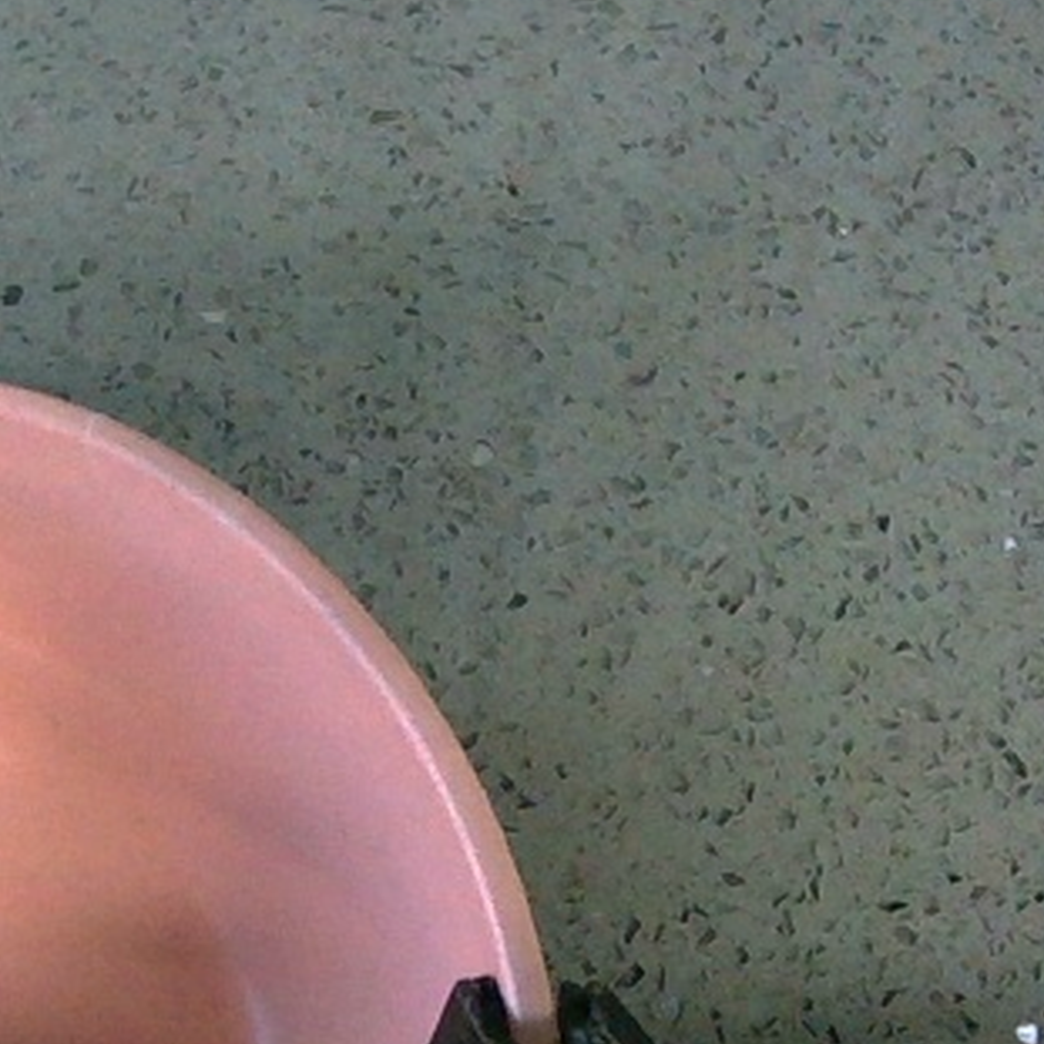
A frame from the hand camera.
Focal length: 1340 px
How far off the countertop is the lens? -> 16cm.
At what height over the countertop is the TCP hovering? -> 6cm.
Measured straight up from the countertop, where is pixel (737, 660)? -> 0cm.
